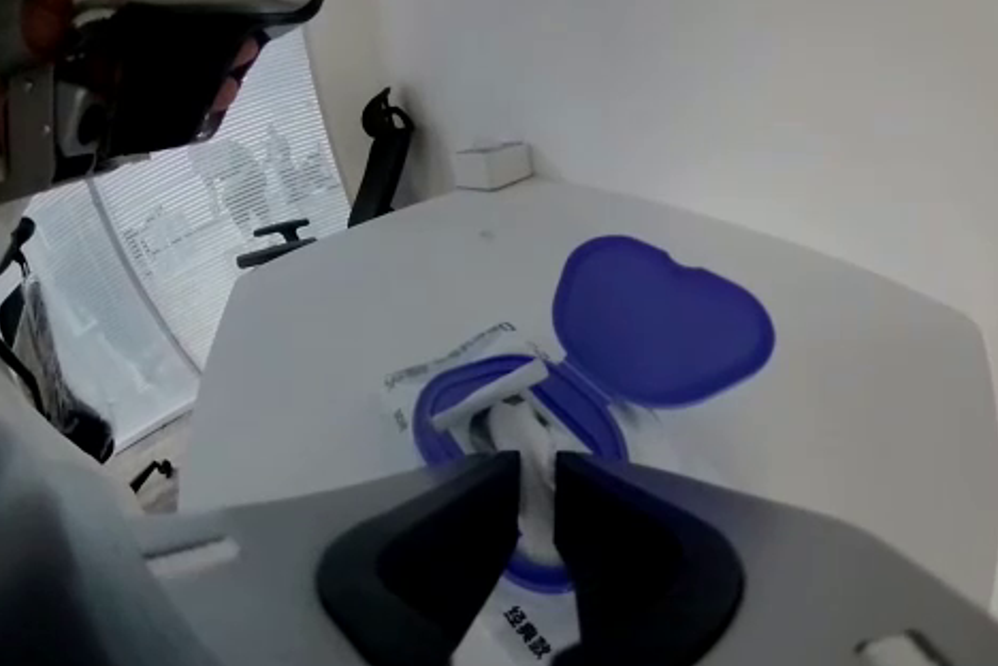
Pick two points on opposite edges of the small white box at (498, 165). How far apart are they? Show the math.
Real span ≈ 14.5 cm
Endpoints: (455, 172), (529, 161)
Span in the image = √((529 − 455)² + (172 − 161)²) = 75 px
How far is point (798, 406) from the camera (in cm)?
15.3
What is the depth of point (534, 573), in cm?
9.0
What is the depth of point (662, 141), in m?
0.390
